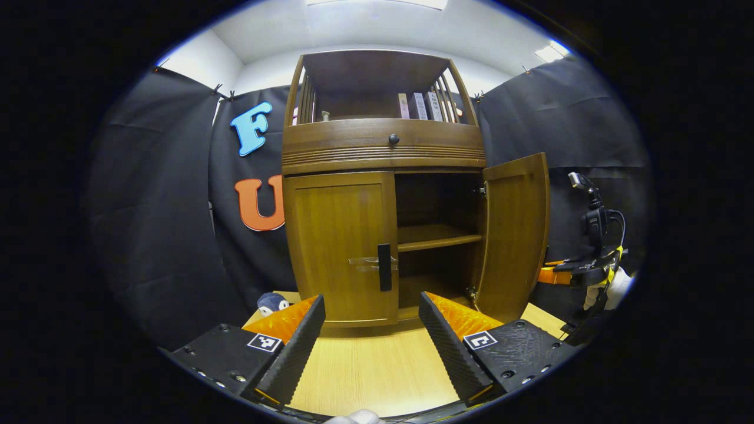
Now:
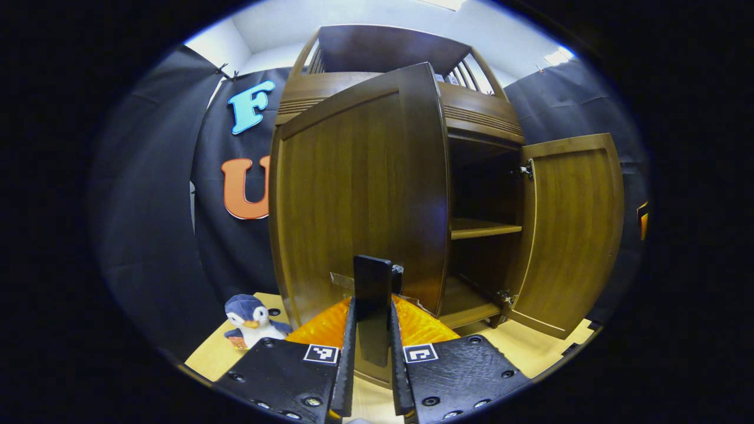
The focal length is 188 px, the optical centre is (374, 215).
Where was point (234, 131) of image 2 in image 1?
[241, 153]
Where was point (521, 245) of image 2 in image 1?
[480, 251]
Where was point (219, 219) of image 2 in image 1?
[237, 231]
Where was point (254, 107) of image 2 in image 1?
[256, 129]
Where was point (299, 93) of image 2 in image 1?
[293, 146]
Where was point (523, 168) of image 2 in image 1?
[481, 189]
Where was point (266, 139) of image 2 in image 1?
[272, 159]
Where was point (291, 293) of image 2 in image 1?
[306, 288]
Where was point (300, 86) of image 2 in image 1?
[293, 138]
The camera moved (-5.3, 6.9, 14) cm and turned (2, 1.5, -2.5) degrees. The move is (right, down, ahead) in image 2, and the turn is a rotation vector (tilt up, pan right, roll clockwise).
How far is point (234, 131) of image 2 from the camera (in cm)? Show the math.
Match in image 1: (241, 153)
Lens distortion: too large to triangulate
Depth ~ 59.1 cm
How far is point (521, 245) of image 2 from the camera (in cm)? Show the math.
Match in image 1: (480, 251)
Lens distortion: too large to triangulate
Depth ~ 33.7 cm
